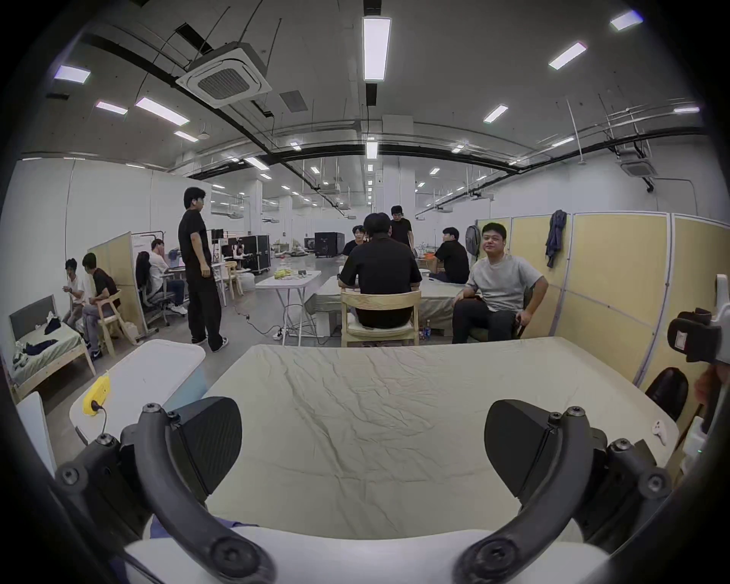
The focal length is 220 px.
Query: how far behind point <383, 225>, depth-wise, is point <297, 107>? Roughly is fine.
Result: Approximately 3.2 m.
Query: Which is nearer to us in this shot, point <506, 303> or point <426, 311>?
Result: Point <506, 303>.
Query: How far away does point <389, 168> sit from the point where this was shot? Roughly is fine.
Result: Approximately 6.0 m.
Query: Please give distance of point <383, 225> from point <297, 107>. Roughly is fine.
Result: Approximately 6.4 m.
